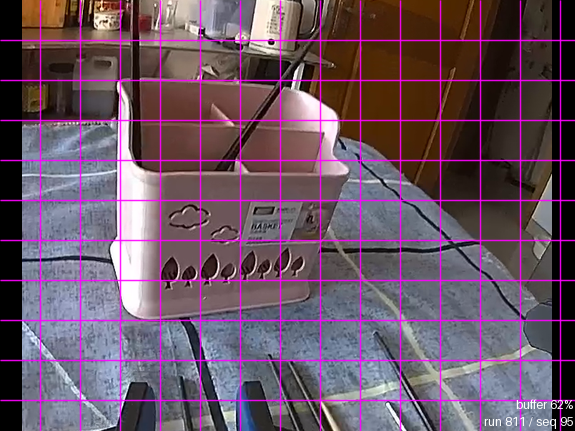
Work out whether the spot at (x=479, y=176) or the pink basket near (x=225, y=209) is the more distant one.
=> The spot at (x=479, y=176).
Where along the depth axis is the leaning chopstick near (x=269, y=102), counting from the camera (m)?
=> 0.292 meters.
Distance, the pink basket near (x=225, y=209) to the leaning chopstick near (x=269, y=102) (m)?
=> 0.082 meters.
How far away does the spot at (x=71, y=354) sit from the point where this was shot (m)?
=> 0.231 meters.
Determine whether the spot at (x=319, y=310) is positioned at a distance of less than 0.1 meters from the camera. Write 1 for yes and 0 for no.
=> 0
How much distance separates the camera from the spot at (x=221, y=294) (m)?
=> 0.303 meters.
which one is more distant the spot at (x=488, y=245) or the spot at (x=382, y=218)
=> The spot at (x=488, y=245).
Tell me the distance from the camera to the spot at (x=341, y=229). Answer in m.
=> 0.444 meters.
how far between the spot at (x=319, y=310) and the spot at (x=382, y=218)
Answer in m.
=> 0.200 meters.
